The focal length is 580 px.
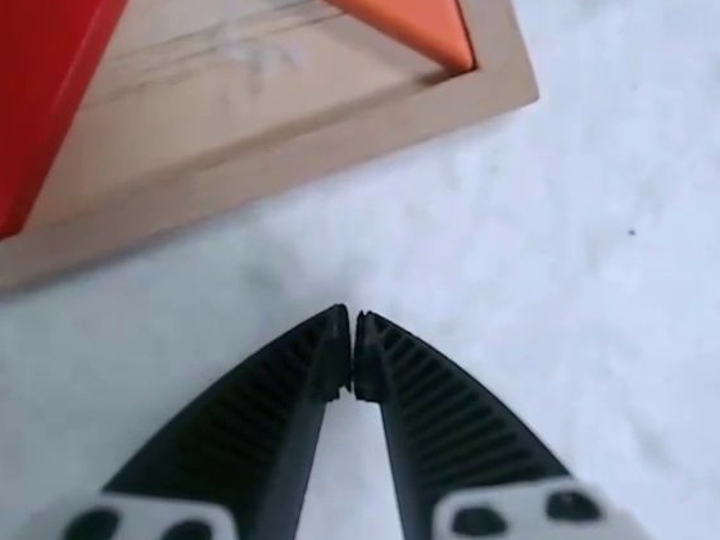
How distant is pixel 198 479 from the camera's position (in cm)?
8.7

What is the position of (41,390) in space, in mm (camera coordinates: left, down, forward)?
(78, 30, 148)

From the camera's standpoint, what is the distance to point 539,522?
0.08 meters

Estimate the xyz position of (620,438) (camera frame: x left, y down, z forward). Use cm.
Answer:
(-7.1, 4.6, 15.5)

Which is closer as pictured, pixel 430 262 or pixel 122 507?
pixel 122 507

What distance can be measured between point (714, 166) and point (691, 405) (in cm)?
6.6

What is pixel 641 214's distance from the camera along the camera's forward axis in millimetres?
153

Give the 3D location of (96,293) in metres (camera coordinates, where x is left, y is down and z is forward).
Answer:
(0.065, 0.006, 0.147)

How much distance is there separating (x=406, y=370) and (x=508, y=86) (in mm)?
70

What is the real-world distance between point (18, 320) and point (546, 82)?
0.15 metres

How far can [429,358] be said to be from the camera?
11.7cm

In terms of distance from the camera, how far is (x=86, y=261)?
5.49 inches

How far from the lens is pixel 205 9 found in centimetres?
14.0

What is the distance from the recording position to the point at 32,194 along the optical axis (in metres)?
0.14

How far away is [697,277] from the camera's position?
0.15 meters

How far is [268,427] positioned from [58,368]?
0.254 ft

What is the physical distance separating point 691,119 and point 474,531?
0.13 m

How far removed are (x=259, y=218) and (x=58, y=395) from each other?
0.07 metres

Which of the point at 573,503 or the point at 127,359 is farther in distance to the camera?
the point at 127,359

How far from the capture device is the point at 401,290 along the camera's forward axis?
15.1 centimetres
